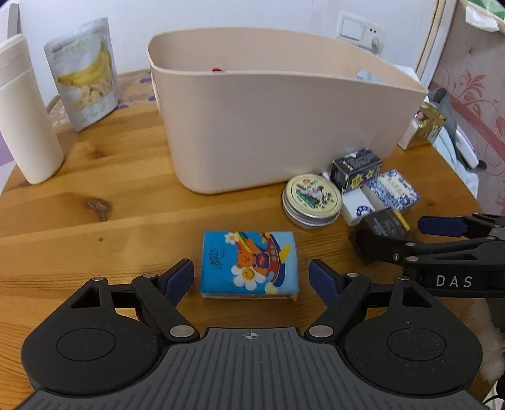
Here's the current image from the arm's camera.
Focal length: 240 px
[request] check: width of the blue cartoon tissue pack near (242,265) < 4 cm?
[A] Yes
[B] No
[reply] B
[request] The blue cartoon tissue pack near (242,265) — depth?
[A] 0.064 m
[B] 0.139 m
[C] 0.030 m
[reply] B
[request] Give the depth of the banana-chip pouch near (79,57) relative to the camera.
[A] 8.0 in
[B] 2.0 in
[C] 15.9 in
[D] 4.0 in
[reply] A
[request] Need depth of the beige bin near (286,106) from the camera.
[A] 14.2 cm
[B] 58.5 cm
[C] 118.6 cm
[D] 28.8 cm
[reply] A
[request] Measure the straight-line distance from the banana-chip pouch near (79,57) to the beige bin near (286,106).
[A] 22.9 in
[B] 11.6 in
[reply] B
